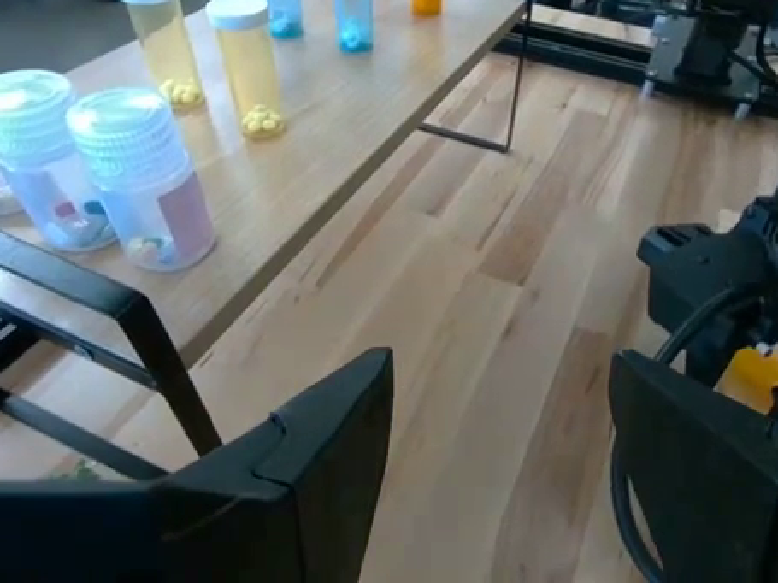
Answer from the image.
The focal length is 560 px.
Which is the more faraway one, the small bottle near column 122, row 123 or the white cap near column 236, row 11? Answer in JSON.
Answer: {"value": "white cap"}
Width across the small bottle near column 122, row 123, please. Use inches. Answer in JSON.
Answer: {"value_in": 1.2}
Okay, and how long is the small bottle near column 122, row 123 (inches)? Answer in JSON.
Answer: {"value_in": 2.6}
